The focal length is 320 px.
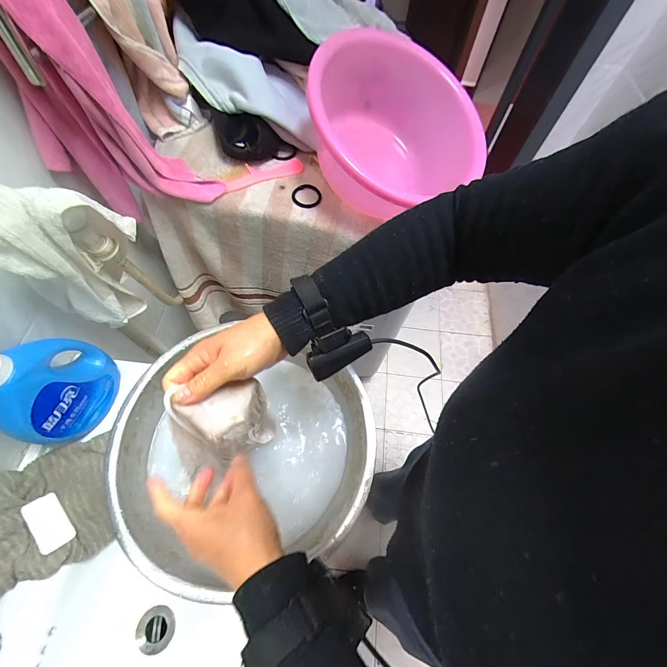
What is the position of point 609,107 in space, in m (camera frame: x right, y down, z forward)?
(0.900, -0.736, 1.028)

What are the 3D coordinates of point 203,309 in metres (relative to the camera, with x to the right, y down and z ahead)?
(-0.315, -0.058, 0.766)

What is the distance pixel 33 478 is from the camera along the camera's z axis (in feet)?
1.54

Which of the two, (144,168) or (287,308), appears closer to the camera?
(287,308)

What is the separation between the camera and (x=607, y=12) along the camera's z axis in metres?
0.79

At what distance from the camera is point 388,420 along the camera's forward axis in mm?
1355

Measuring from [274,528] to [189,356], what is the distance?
17.2cm

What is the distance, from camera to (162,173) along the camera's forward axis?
528 mm

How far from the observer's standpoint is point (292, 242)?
61.8cm

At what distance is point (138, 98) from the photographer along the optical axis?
0.56m

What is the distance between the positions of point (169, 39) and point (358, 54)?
338 millimetres

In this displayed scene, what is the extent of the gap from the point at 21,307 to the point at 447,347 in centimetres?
148.6

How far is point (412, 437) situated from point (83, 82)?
4.466 feet

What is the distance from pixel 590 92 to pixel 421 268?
116.2cm

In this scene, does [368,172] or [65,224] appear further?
[368,172]

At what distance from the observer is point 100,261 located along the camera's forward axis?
1.433 feet

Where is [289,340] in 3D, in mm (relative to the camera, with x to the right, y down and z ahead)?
(-43, 6, 308)

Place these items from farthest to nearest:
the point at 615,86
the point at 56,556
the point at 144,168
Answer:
the point at 615,86 > the point at 144,168 > the point at 56,556

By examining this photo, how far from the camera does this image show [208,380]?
28.5 centimetres

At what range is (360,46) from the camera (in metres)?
0.54

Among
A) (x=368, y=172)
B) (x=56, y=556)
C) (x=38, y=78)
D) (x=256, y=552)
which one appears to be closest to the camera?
(x=256, y=552)

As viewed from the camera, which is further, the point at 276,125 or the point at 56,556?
the point at 276,125

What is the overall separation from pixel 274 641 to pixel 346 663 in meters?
0.05
